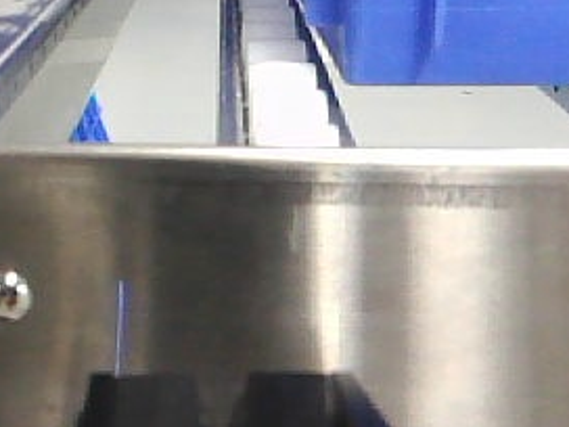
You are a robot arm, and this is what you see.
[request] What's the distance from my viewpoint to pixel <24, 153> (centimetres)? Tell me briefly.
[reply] The distance from the camera to pixel <24, 153> is 18.4cm.
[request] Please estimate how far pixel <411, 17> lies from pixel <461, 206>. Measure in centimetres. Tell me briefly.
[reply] Measured in 3D, the distance from pixel <411, 17> to pixel <461, 206> is 13.8cm.
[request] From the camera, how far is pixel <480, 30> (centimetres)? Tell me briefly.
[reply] Pixel <480, 30> is at a depth of 30.9cm.
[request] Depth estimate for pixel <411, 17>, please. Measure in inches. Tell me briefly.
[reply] The camera is separated from pixel <411, 17> by 12.2in.
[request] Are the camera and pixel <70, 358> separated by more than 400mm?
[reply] no
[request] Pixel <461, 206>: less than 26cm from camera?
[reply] yes
